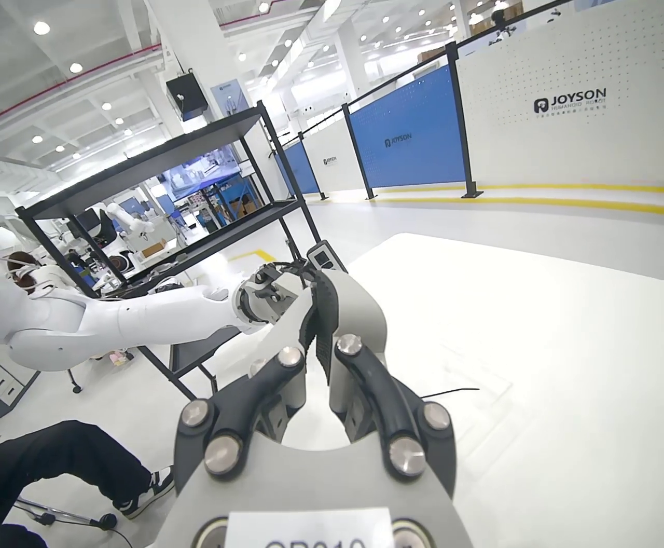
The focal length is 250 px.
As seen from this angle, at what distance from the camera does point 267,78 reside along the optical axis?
442.5 centimetres

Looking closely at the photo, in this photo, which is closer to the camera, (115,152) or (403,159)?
(403,159)

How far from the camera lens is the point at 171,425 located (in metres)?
1.206

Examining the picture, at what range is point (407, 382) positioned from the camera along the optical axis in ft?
1.084

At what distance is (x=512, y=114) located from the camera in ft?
5.418

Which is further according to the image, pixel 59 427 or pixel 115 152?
pixel 115 152

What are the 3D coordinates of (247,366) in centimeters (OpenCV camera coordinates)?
(-14.5, 16.2, 47.8)

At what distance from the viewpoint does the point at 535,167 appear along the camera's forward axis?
5.639 feet

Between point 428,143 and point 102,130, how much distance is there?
508.9 centimetres

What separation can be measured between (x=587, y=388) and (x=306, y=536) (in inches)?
13.65

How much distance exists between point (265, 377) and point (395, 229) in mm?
2267

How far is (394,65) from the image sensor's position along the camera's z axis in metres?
3.702

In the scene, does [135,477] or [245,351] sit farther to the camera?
[135,477]

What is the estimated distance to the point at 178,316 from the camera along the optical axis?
380mm

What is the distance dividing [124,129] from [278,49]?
2.969 metres

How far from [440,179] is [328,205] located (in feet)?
5.757

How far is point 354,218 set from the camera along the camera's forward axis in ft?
9.256

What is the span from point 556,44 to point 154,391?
3.297 m

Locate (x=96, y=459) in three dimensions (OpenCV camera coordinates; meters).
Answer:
(-0.693, 0.533, 0.723)

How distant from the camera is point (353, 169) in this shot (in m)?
3.460

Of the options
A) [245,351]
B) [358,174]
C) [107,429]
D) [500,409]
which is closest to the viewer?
[500,409]

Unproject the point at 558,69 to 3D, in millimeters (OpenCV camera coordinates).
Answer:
(1500, -1373, 1324)

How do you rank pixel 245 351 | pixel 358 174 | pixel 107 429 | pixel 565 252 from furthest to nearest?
pixel 358 174
pixel 107 429
pixel 565 252
pixel 245 351
